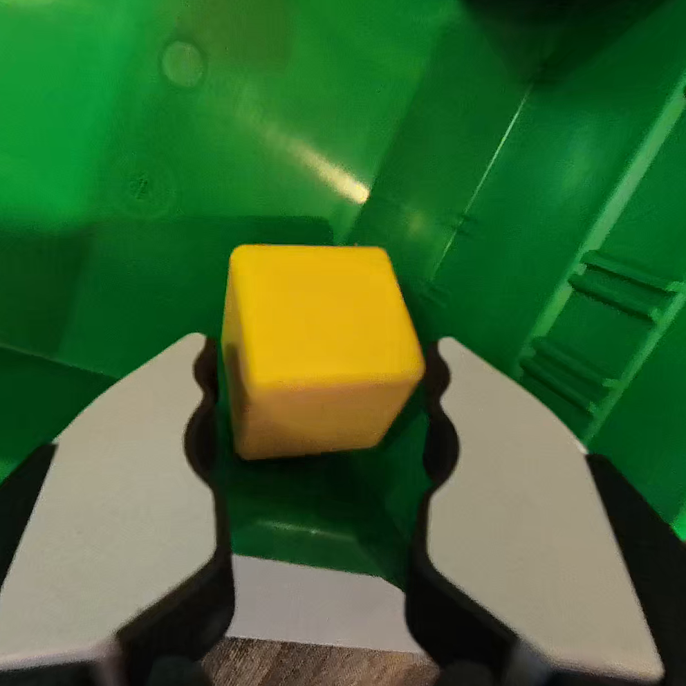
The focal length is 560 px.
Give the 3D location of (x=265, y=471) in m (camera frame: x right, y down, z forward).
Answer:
(-0.023, 0.038, 0.157)

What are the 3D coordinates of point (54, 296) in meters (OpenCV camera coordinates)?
(-0.079, -0.012, 0.149)

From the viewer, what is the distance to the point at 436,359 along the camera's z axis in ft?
0.401

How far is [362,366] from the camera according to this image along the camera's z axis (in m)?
0.123

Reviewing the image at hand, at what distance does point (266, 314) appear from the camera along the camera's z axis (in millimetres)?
125

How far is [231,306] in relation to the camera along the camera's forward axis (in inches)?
5.42

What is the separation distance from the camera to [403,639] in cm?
25.3

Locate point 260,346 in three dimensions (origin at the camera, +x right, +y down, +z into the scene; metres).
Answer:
(-0.018, 0.001, 0.120)

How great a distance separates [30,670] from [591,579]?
68 millimetres

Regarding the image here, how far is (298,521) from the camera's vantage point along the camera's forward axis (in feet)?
0.479

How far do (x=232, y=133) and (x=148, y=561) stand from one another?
11.5 centimetres

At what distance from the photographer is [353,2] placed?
0.147m

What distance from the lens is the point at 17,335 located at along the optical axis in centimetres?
15.0

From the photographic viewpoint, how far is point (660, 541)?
0.256 ft
